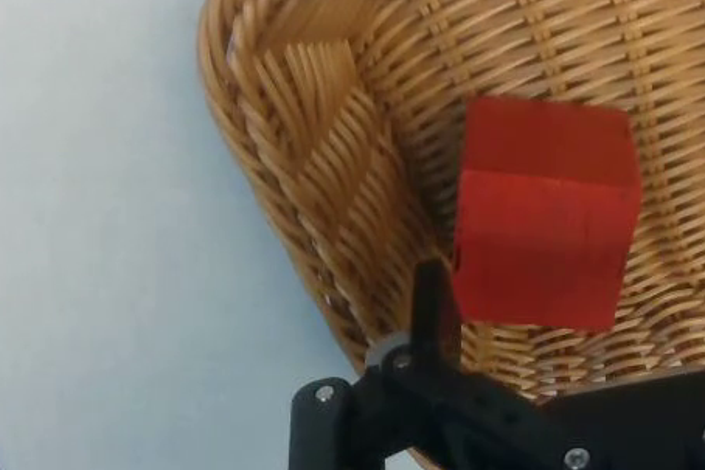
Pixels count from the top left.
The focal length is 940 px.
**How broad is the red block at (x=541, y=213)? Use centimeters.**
That'd be about 4.9 cm.

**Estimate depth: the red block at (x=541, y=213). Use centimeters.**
The depth is 25.6 cm.

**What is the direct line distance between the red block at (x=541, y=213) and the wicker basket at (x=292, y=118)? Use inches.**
They're about 2.8 in apart.

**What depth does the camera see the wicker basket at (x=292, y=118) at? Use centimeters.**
Maybe 25.5 cm.

